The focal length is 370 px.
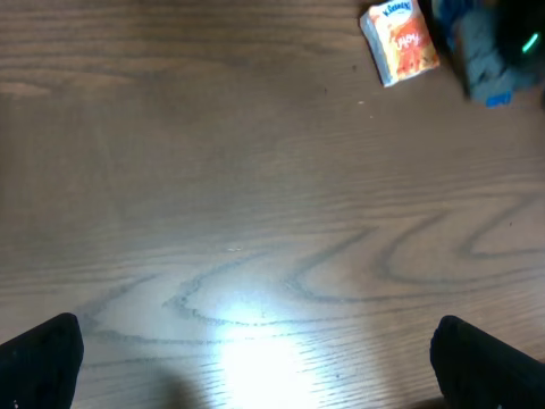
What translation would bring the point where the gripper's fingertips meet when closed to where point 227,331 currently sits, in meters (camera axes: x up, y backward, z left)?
(-0.090, -0.263, 0.038)

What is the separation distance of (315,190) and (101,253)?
0.697 ft

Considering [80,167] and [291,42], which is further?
[291,42]

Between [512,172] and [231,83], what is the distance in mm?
314

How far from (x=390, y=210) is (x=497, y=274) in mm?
144

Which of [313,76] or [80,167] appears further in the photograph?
[313,76]

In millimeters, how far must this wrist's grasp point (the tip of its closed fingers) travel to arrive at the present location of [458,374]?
49

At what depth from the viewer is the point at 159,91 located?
1.115 feet

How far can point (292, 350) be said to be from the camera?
1.215 feet

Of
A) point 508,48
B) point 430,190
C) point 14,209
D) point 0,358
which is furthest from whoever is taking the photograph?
point 430,190

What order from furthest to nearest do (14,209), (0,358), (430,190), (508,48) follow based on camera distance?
(430,190)
(14,209)
(508,48)
(0,358)

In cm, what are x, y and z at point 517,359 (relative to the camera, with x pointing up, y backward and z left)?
(-2.9, -7.1, -4.6)

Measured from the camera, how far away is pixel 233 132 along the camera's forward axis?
353 mm

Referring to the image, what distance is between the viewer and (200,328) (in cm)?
35.3

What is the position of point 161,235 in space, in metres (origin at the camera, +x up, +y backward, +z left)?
(-0.030, -0.344, 0.105)

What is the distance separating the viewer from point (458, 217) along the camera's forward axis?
39.8 centimetres

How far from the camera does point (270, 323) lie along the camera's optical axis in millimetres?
365

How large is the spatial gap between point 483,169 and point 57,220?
1.413 feet

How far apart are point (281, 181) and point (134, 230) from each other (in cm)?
14.7

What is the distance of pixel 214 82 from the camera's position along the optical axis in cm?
34.9

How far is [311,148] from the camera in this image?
368 mm

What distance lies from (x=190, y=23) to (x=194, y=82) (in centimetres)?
5.5

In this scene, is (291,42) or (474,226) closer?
(291,42)

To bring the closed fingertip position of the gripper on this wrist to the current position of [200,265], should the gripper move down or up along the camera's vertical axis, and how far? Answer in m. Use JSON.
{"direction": "down", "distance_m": 0.024}

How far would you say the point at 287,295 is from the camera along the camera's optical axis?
1.207 ft

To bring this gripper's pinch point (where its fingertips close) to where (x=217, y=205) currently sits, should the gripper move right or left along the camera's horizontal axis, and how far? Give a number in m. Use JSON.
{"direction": "left", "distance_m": 0.047}

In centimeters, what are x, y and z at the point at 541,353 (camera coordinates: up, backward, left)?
(-16.6, -42.1, -29.9)
